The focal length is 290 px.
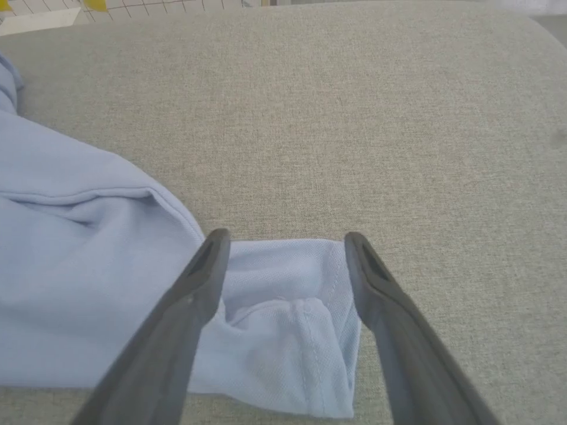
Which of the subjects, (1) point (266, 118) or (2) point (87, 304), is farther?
(1) point (266, 118)

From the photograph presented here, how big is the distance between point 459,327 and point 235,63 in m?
0.25

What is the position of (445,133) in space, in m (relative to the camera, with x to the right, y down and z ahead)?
(0.116, -0.057, 0.210)

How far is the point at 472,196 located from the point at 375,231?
7.1cm

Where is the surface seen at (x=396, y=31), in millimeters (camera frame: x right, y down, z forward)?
(105, -168, 268)

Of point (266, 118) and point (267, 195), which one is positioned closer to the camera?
point (267, 195)

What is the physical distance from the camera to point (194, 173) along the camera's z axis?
19.3 centimetres

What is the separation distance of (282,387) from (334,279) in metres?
0.06

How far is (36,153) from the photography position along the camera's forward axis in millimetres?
174

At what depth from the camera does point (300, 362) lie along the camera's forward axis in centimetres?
13.1

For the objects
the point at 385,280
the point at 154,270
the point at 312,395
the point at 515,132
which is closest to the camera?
the point at 385,280

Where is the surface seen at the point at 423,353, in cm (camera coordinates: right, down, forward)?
(3.1, 3.1, 6.4)

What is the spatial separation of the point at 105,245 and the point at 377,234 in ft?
0.49

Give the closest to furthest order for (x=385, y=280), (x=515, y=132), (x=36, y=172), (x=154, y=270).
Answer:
(x=385, y=280) → (x=154, y=270) → (x=36, y=172) → (x=515, y=132)

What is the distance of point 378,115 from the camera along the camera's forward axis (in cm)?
21.6

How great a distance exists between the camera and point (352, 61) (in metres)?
0.24

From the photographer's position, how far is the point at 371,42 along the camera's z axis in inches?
10.18

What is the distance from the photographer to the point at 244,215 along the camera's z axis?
18.0 centimetres

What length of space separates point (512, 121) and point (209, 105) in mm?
228

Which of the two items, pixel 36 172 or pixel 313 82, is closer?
pixel 36 172

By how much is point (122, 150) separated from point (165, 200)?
0.253ft

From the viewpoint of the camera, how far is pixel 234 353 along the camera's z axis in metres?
0.13

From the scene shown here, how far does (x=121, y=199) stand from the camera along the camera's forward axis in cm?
16.2
